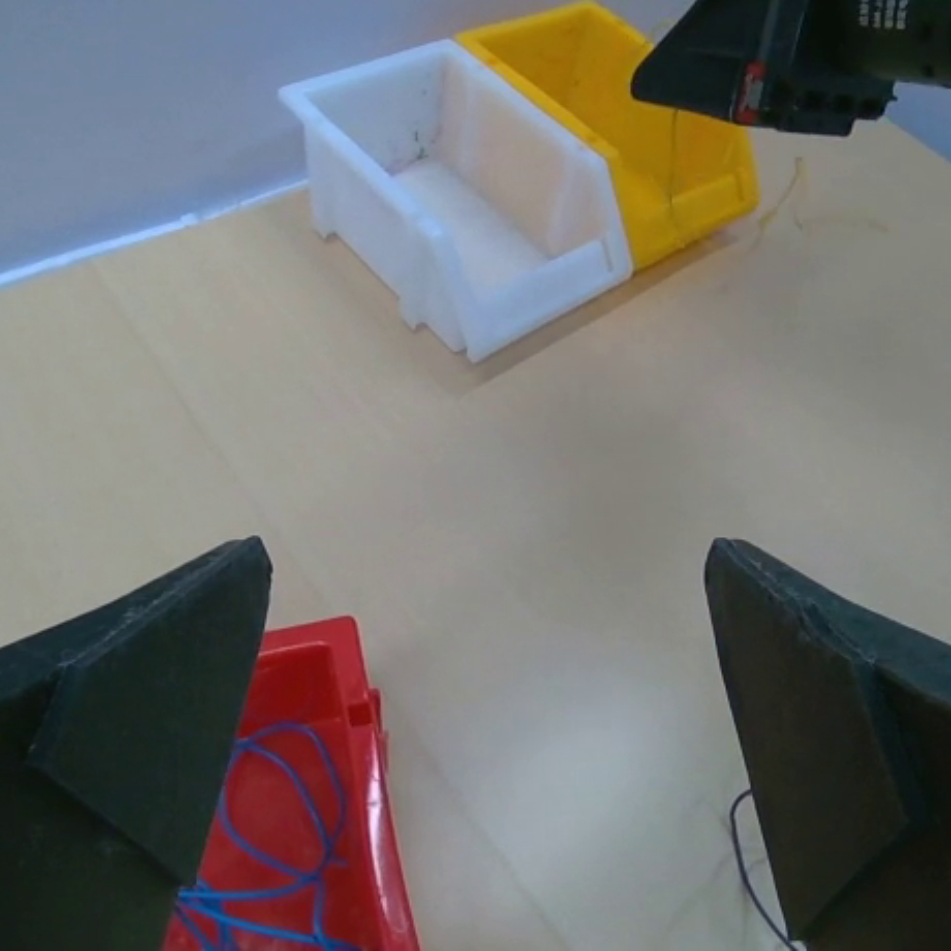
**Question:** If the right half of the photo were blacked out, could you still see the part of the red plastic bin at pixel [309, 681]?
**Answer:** Yes.

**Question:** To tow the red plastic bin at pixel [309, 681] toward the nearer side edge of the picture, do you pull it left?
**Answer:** Yes.

